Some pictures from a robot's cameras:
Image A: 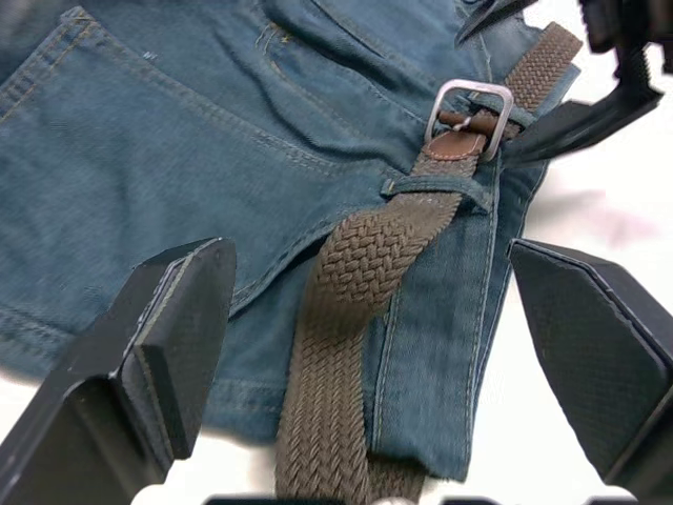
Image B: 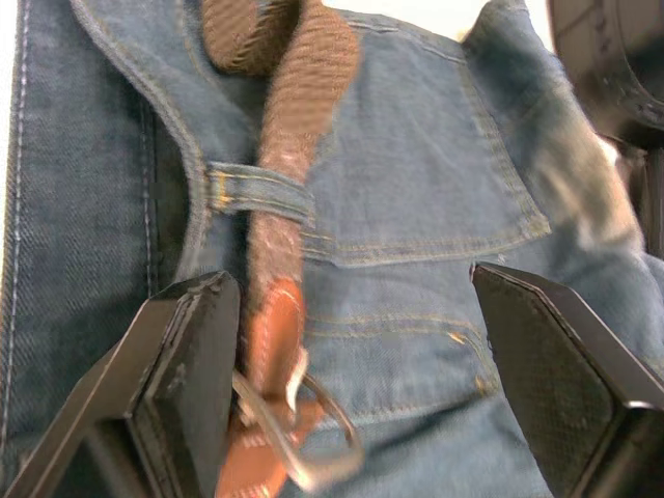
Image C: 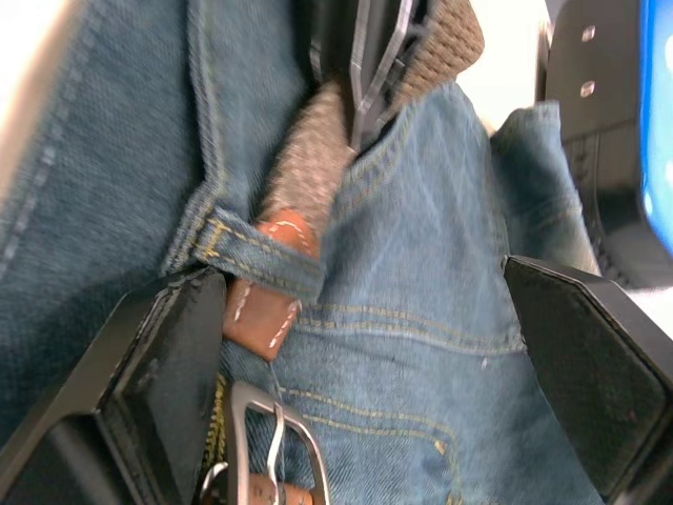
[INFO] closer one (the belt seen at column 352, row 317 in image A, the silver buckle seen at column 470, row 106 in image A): the belt
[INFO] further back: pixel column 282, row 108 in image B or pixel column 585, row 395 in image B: pixel column 282, row 108 in image B
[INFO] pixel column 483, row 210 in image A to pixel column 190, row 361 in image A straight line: 173 mm
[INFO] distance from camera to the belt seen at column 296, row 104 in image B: 135 mm
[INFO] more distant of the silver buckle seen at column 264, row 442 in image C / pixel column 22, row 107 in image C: the silver buckle seen at column 264, row 442 in image C
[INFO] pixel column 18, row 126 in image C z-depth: 74 mm
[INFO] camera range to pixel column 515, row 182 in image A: 262 mm
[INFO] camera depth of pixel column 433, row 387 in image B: 178 mm
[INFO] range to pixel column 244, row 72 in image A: 244 mm
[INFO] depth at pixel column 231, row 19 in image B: 153 mm
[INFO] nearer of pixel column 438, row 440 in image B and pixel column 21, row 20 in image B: pixel column 21, row 20 in image B
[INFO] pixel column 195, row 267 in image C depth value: 93 mm
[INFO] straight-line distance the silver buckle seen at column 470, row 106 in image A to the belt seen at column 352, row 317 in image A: 162 mm
